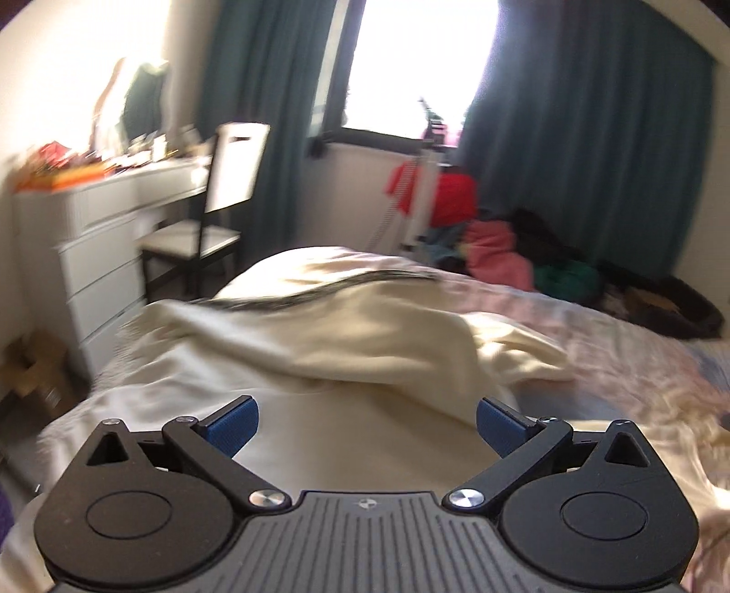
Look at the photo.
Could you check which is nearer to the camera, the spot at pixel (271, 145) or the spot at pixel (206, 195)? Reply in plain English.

The spot at pixel (206, 195) is the nearer one.

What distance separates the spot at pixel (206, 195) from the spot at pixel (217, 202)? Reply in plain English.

0.09 metres or so.

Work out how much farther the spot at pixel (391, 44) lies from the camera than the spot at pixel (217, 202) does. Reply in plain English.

Roughly 0.23 metres.

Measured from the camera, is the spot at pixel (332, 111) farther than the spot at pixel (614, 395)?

Yes

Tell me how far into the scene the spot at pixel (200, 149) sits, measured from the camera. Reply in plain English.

The camera is 1.39 metres from the spot at pixel (200, 149).

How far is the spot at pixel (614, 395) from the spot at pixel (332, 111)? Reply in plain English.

approx 1.89 metres

